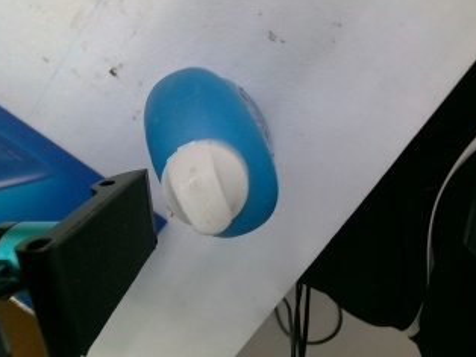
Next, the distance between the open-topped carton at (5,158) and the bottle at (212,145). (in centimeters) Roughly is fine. 20 centimeters.
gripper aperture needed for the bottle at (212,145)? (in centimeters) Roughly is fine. 5 centimeters.
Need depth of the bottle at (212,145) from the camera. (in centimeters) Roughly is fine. 12 centimeters.
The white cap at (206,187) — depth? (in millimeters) 114 millimeters.
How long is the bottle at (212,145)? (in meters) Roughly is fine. 0.08 meters.
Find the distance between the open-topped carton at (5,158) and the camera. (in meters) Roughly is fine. 0.23 meters.
